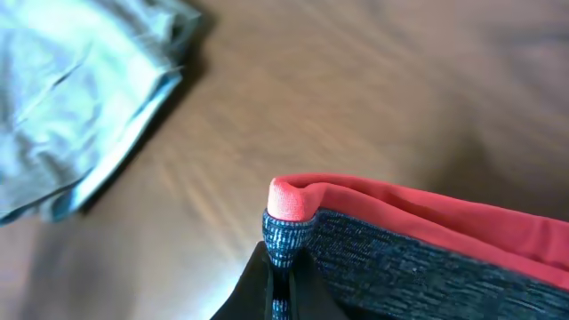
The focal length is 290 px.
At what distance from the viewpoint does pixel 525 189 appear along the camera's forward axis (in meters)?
0.169

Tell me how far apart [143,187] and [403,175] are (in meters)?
0.232

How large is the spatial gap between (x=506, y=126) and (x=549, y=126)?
0.070 ft

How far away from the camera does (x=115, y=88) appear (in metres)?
0.272

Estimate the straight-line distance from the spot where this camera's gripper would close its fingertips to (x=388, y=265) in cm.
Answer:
4.4

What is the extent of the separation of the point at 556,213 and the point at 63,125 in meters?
0.401

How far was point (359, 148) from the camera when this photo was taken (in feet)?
0.695

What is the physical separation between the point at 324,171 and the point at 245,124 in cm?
8.3

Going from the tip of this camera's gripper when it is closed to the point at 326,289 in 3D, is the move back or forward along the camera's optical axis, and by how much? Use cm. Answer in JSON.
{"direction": "back", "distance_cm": 3.1}

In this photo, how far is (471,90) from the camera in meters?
0.194

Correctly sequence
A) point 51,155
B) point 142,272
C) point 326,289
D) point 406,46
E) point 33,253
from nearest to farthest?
point 326,289 < point 406,46 < point 142,272 < point 51,155 < point 33,253

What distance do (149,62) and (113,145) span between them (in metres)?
0.086

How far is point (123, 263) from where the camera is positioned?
264 millimetres

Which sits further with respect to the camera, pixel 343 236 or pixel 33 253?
pixel 33 253

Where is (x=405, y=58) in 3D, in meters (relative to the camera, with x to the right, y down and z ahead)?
(0.094, -0.076, 0.217)

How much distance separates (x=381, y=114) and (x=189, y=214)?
17.8 centimetres

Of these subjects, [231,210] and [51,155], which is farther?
[51,155]

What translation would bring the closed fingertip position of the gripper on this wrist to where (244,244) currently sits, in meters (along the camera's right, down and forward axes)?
(-0.029, 0.032, 0.130)

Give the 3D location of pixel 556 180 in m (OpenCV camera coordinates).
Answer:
(0.159, 0.013, 0.165)

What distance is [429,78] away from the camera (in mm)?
206

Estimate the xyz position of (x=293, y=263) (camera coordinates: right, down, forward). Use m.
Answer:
(0.003, 0.028, 0.076)

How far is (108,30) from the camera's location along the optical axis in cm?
28.4

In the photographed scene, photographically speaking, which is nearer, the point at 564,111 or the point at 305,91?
the point at 564,111

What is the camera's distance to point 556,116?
0.567 feet

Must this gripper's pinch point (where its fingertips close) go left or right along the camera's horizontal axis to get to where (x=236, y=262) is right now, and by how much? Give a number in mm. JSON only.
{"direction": "left", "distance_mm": 35}

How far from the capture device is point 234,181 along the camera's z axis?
0.243 metres

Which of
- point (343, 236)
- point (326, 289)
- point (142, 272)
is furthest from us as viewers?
point (142, 272)
